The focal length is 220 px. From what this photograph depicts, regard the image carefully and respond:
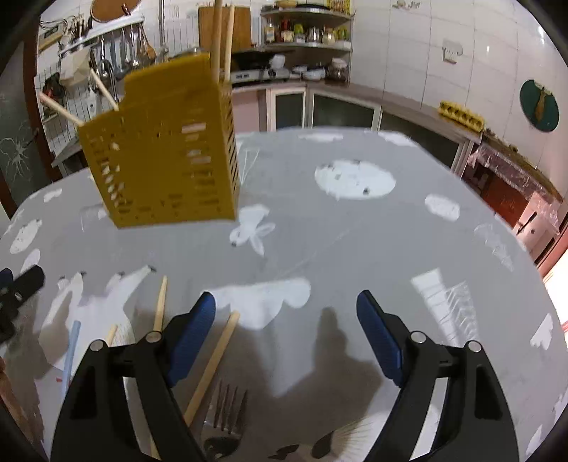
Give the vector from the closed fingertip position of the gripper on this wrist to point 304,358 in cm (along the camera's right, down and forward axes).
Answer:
(1.1, 4.2, -0.8)

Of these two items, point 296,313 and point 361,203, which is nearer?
point 296,313

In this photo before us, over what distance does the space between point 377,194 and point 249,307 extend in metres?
0.20

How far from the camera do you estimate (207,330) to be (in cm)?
9.7

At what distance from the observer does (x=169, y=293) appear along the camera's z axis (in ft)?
0.49

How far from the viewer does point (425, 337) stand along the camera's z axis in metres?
0.07

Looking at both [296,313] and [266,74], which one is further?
[266,74]

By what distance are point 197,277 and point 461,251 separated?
0.860 ft

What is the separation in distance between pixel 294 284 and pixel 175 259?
0.10m

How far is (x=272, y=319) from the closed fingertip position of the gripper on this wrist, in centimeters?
2.7

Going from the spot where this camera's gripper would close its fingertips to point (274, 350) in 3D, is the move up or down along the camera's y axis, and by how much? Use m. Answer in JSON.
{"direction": "down", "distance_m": 0.038}

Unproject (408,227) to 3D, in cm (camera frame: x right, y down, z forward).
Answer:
(13.1, -0.6, 20.6)

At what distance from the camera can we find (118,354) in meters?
0.06

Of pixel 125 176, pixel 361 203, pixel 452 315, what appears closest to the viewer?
pixel 452 315

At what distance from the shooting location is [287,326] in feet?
0.45

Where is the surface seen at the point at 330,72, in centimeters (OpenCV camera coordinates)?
(38.0, -133.0, 142.7)

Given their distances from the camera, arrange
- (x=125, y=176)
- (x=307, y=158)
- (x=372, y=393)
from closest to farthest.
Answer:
(x=372, y=393) → (x=125, y=176) → (x=307, y=158)

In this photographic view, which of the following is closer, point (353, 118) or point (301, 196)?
point (301, 196)

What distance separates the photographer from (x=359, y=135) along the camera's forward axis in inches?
15.01

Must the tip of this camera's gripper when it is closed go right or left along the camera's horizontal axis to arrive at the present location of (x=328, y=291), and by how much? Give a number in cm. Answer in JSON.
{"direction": "right", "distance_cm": 3.2}

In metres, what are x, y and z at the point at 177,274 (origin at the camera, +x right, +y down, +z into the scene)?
(-0.089, 0.034, 0.164)

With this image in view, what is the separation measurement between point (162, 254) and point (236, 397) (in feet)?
0.45

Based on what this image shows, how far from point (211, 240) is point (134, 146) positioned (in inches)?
4.47

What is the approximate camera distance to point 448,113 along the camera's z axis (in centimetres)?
84.6

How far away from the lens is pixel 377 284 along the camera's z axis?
0.16 meters

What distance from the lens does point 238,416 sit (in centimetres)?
9.2

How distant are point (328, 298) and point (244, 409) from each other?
0.315ft
